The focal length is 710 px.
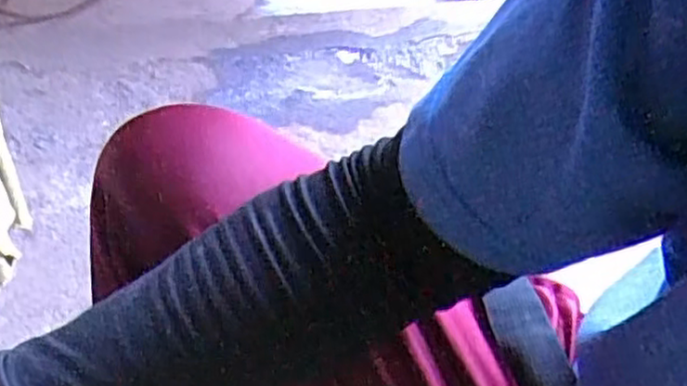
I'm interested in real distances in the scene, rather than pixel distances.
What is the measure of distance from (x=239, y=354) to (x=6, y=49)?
1156mm

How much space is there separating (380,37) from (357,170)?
1256 mm

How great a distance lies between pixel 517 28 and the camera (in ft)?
0.873

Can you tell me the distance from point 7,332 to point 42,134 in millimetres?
404

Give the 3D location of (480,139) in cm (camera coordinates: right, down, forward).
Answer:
(4.9, -2.0, 27.8)

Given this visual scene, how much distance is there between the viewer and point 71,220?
3.169 feet

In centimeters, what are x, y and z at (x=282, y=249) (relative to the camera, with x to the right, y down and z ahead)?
(-2.9, 2.6, 32.7)

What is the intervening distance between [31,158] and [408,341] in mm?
862

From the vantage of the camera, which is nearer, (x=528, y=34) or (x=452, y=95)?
(x=528, y=34)

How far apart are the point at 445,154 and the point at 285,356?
12.7 cm

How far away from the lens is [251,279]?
32.3 centimetres

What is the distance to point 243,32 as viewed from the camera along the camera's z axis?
4.998 feet

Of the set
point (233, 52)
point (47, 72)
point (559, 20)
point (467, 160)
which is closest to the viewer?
point (559, 20)

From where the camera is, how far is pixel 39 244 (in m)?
0.900

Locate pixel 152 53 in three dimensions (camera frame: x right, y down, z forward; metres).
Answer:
(-0.363, -0.266, 1.303)

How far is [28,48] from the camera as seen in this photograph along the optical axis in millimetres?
1268

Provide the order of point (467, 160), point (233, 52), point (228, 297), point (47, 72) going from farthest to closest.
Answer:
1. point (233, 52)
2. point (47, 72)
3. point (228, 297)
4. point (467, 160)

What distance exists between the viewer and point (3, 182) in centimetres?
65.3

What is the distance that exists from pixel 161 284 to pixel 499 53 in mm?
181

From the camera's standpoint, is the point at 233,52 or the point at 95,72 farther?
the point at 233,52

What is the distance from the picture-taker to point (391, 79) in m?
1.461

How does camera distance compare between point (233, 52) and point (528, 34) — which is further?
point (233, 52)

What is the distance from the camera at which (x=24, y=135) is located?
1074mm
